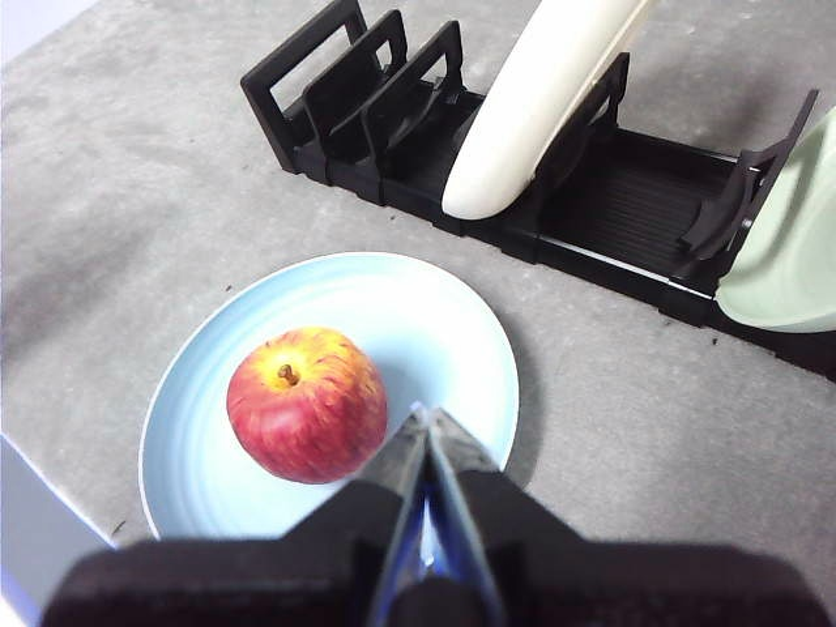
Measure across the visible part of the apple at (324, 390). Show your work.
Actual span: about 6.6 cm
Edge pixels: (255, 460), (363, 352)
Apparent span = sqrt((363 - 255)^2 + (460 - 352)^2) = 153 px
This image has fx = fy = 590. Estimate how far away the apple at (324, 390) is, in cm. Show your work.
Depth = focal length * actual span / apparent span = 590 * 6.6 / 153 = 25.5 cm
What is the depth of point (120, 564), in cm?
5.4
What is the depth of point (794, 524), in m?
0.255
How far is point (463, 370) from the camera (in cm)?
32.1
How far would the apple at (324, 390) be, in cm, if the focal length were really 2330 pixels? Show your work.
Depth = focal length * actual span / apparent span = 2330 * 6.6 / 153 = 100.5 cm
